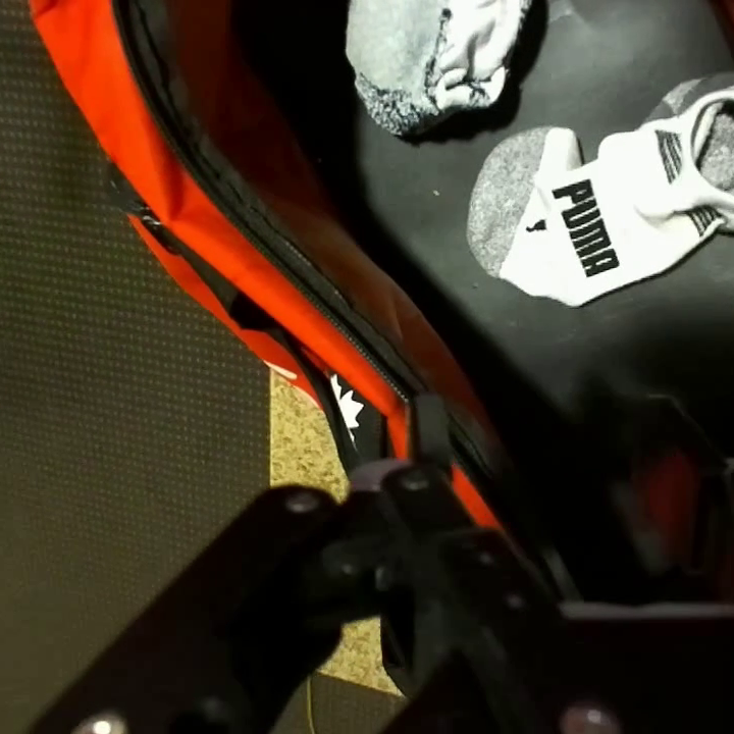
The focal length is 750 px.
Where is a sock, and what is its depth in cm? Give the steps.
Location: (429, 47)
Endpoints: (354, 67), (505, 67)
Apparent size = 505 - 354 = 151 px
Physical size ~ 7.4 cm
Depth = focal length * physical size / apparent size = 750 * 7.4 / 151 = 36.8 cm
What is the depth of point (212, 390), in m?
1.682
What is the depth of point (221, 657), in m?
0.088
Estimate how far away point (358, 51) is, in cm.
36.6
